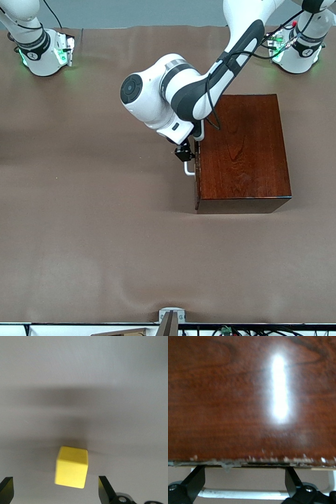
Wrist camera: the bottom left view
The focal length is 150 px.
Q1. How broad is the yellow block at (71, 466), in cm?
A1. 5.1 centimeters

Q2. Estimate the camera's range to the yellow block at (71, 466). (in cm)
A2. 23.1 centimeters

